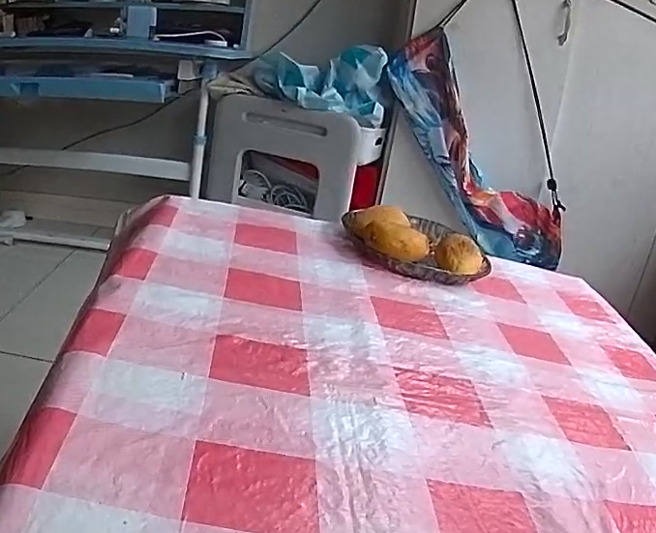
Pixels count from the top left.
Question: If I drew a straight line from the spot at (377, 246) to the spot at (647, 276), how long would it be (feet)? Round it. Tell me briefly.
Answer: About 4 ft.

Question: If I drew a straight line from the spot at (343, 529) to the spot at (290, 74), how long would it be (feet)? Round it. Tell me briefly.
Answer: About 4 ft.

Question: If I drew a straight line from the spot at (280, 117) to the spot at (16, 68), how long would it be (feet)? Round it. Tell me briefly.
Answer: About 2 ft.

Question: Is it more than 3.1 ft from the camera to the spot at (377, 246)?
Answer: No

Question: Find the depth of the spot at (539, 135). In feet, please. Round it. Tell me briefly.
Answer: About 5 ft from the camera.

